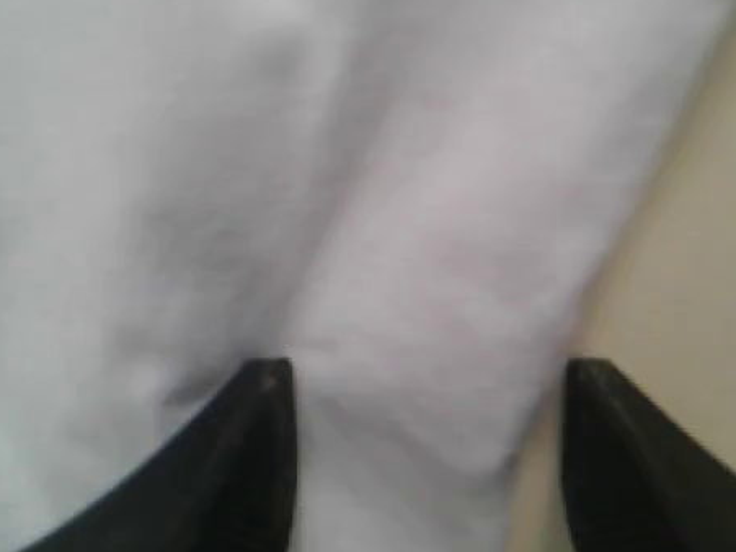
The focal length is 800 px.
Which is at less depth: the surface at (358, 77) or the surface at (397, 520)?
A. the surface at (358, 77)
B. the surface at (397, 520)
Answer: A
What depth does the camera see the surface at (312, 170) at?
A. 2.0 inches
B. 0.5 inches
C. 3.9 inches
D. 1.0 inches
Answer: C
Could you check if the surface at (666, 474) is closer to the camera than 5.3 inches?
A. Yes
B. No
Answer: A
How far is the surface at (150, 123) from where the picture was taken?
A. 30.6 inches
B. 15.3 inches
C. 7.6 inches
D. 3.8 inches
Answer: D
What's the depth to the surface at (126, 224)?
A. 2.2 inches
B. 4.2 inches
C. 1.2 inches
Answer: B
